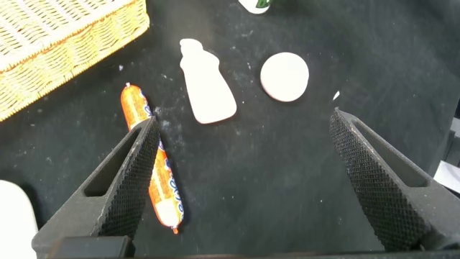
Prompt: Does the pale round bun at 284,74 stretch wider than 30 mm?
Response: yes

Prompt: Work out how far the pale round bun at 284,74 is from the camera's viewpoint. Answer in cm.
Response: 31.8 cm.

